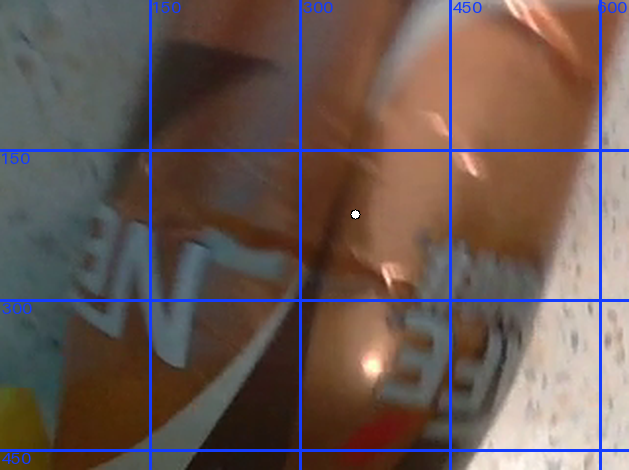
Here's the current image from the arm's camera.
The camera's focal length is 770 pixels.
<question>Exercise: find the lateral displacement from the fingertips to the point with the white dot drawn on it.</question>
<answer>0.007 m left</answer>
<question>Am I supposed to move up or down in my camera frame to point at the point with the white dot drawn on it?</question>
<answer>up</answer>
